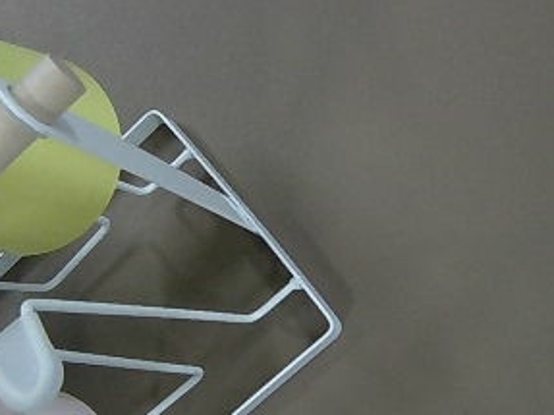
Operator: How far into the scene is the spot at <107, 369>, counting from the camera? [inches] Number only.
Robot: 16.0
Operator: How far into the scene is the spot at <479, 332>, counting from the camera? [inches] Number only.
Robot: 14.2
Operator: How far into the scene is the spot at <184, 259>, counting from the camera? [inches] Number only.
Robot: 16.0
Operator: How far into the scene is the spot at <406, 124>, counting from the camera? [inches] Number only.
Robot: 15.2
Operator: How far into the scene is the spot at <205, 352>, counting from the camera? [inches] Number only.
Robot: 15.5
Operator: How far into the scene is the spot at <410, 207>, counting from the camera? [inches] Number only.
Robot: 15.0
